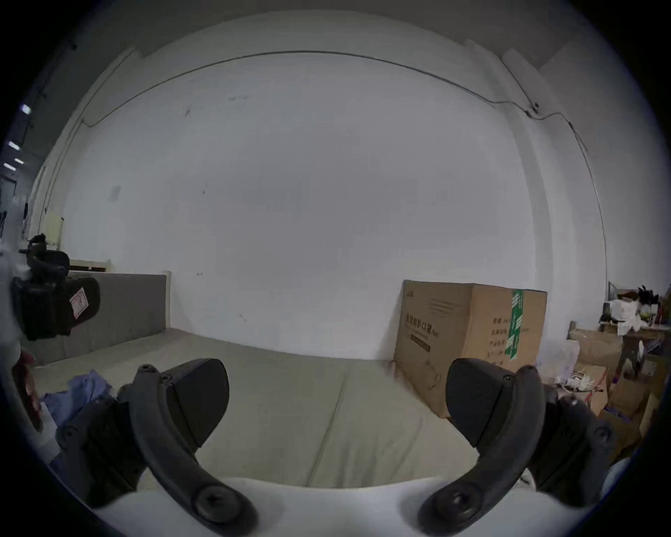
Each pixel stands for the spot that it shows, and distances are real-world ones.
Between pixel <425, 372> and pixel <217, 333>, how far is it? 1162mm.
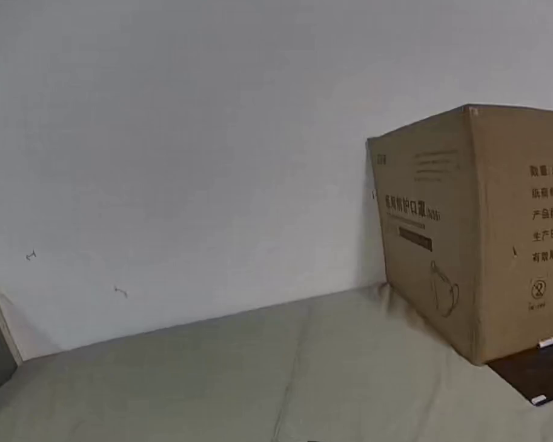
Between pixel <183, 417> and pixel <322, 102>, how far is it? 963mm.
